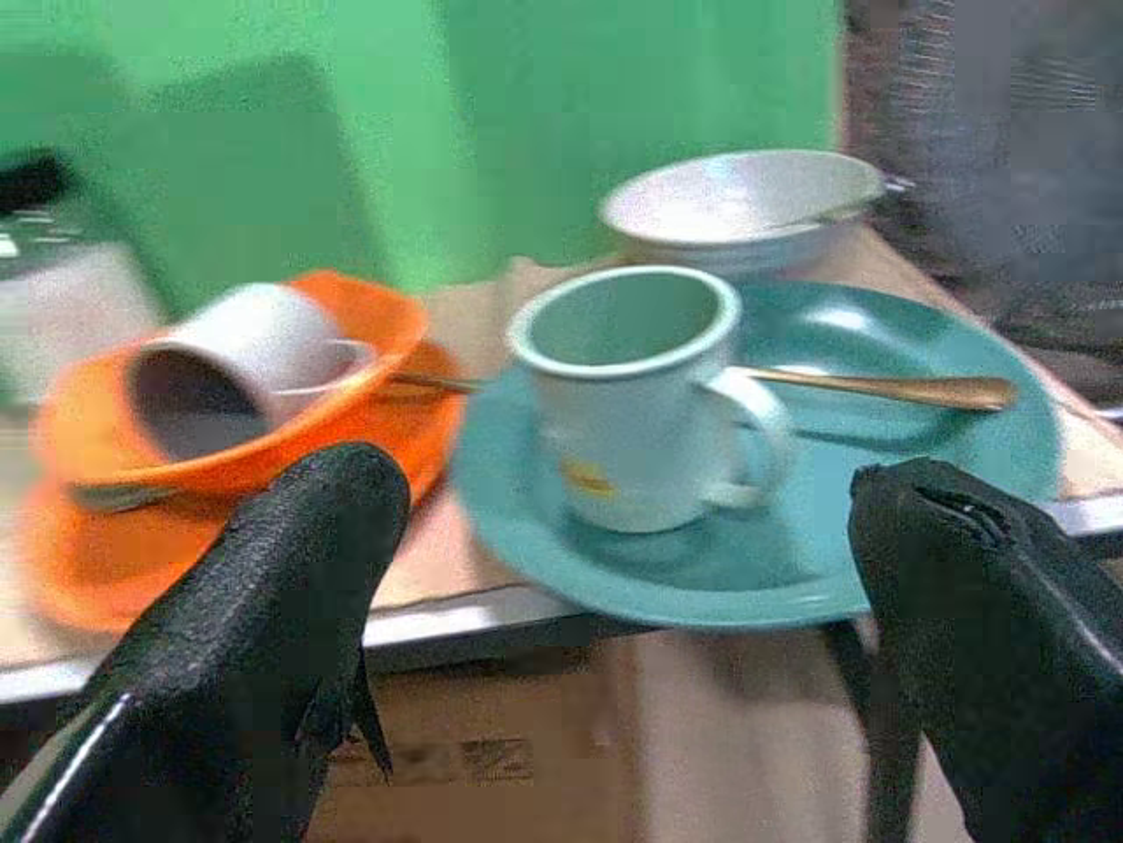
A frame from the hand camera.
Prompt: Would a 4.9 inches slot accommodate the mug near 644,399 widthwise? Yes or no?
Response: yes

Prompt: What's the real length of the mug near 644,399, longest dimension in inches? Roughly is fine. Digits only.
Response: 4

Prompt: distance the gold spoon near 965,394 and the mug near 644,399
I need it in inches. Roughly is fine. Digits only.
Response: 5

